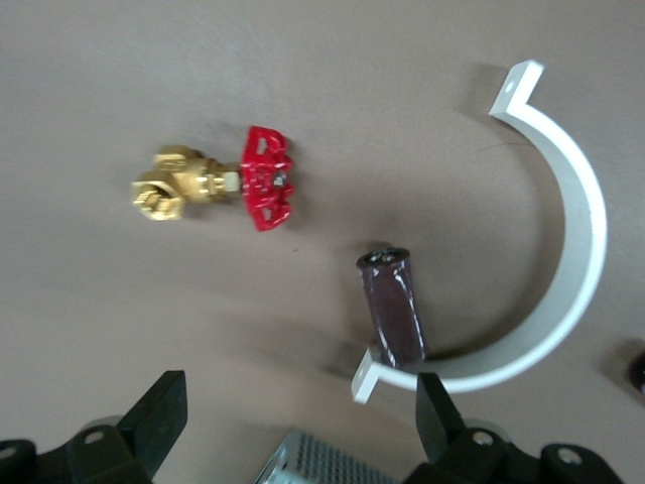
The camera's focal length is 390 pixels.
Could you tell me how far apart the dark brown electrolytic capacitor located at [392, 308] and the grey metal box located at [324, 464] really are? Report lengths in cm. They're about 11.6 cm apart.
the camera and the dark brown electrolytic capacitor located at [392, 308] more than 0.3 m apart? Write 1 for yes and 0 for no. 0
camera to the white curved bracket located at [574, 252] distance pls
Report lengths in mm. It's roughly 214 mm from the lens.
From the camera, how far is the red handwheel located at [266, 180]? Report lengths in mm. 181 mm, roughly.
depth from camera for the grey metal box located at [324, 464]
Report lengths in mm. That's 247 mm.
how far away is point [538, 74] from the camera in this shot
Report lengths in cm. About 18.3 cm.
